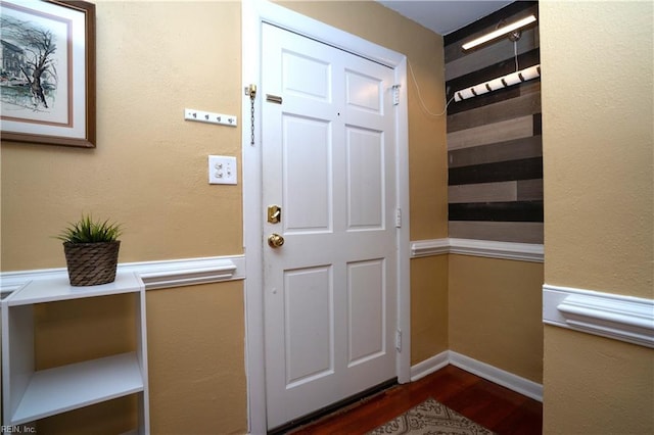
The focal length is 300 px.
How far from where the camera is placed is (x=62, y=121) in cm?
107

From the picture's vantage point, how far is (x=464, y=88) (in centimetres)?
216

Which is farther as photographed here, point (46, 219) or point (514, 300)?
point (514, 300)

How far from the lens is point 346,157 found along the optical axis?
1758 mm

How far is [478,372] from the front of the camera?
6.80 feet

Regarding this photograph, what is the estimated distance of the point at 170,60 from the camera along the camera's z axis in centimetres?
125

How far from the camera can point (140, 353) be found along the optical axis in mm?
1075

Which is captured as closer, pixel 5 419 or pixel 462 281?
pixel 5 419

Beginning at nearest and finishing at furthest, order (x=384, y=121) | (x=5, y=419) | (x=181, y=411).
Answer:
(x=5, y=419) < (x=181, y=411) < (x=384, y=121)

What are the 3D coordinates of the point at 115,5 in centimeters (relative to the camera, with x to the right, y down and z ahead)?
(-81, -82, 115)

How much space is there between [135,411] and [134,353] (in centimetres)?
24

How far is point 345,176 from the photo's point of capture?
1.75 m

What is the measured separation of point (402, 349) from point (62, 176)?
200 centimetres

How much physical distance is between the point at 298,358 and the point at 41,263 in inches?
46.5

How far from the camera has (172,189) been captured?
1267mm

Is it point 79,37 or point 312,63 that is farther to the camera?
point 312,63

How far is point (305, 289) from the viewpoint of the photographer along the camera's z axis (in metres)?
1.62

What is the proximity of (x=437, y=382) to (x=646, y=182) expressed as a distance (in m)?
1.72

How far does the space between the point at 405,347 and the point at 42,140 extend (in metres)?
2.12

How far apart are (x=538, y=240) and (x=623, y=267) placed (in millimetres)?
1074

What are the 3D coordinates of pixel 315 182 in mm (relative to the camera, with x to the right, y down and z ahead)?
(-65, -195, 1642)

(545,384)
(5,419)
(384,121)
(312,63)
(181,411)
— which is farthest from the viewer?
(384,121)

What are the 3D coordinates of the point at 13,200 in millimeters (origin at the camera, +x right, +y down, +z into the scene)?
(-1063, -57, 1009)
